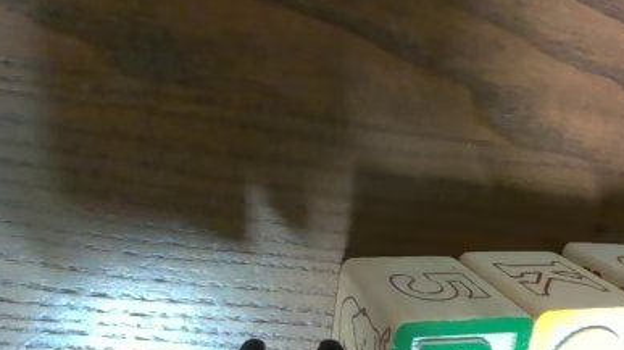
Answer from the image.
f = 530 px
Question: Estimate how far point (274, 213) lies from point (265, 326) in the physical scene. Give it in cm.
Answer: 2.8 cm

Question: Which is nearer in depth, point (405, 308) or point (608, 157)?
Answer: Point (405, 308)

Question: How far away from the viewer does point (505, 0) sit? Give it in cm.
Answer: 11.8 cm

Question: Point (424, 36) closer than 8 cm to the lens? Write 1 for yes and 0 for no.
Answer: 0

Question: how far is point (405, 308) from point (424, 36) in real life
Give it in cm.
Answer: 5.8 cm

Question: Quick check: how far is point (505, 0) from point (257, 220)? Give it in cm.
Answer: 7.3 cm

